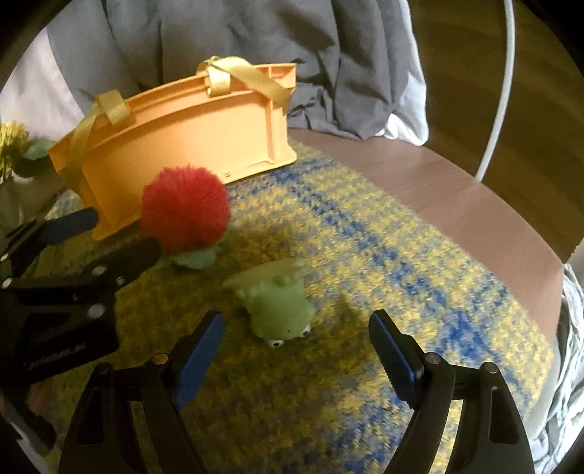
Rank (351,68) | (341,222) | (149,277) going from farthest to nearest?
(351,68) > (341,222) > (149,277)

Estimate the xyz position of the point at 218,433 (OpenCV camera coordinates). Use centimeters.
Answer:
(-4.6, 10.8, 9.5)

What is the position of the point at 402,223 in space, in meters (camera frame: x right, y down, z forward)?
(0.110, -0.029, 0.213)

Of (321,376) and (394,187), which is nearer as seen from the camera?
(321,376)

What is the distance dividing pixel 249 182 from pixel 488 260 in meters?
0.302

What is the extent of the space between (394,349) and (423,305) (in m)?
0.095

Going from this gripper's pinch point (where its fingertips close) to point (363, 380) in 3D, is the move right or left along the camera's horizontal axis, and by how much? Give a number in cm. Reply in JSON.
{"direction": "right", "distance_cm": 4.1}

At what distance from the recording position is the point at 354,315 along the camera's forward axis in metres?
0.150

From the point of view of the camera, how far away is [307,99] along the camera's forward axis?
386mm

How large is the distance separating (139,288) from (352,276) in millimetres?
185

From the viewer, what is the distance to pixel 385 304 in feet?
0.507

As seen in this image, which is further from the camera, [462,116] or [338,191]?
[462,116]

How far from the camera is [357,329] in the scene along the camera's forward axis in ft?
0.469

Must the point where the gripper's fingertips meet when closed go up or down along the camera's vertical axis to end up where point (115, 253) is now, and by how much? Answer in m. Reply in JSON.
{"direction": "up", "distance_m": 0.035}

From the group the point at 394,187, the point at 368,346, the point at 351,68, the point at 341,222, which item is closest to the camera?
the point at 368,346

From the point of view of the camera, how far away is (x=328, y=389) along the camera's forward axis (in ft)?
0.382

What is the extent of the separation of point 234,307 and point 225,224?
0.068 metres

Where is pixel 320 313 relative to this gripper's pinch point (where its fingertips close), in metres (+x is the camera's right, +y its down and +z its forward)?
(0.016, 0.007, 0.023)

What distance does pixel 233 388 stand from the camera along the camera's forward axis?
0.116 m

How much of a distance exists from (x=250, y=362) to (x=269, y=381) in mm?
18

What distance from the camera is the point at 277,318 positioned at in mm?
126

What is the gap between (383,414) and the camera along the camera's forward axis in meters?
0.103

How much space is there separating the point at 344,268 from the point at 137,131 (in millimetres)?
236

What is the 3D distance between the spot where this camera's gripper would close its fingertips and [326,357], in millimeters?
36

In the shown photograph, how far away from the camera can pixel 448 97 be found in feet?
0.926

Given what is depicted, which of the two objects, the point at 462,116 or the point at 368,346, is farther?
the point at 462,116

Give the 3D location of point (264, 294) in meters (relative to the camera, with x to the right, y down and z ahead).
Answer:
(-0.018, 0.024, 0.123)
